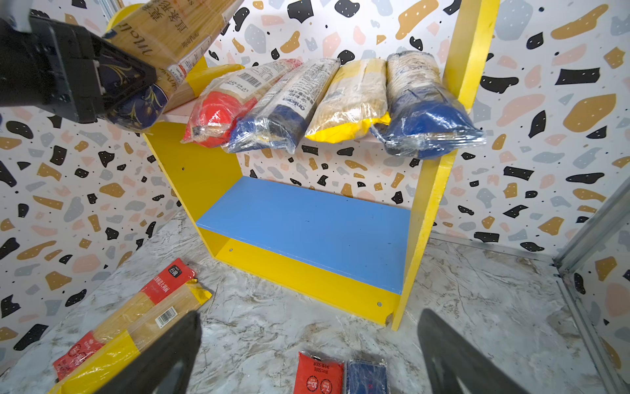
Aligning the claw with the yellow-ended pack seen at 353,105 in the end effector's frame takes 4 centimetres to the right and 6 centimetres up.
In the left-right direction, the red-ended spaghetti pack seen at 230,96 is displaced from the claw by 9 centimetres to the left.
The separation between the fingertips and the blue board seen at 342,234 measures 39 centimetres.
The approach depth from the fingertips to the yellow-ended pack seen at 353,105 is about 16 centimetres.
The gripper's remaining advance to be level with the red-ended spaghetti pack seen at 230,96 is 22 centimetres.
